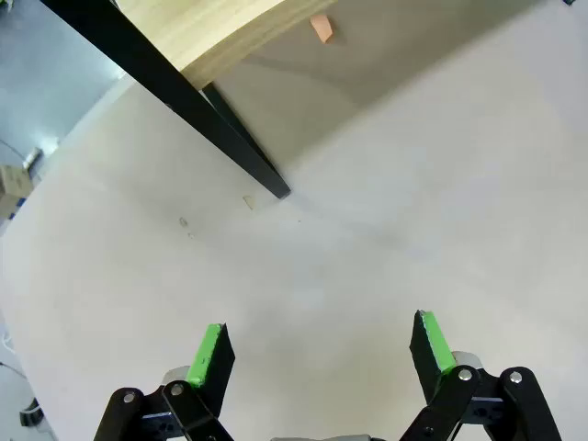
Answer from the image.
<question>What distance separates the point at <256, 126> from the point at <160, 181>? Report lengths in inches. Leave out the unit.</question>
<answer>3.9</answer>
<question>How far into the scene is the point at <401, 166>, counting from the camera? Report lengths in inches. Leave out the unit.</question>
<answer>9.6</answer>
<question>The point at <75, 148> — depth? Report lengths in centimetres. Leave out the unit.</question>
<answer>30.4</answer>
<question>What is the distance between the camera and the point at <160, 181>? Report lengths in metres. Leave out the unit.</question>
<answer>0.278</answer>
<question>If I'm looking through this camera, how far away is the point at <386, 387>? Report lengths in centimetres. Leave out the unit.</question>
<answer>22.6</answer>
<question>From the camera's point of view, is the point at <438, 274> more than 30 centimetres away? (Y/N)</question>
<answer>N.</answer>
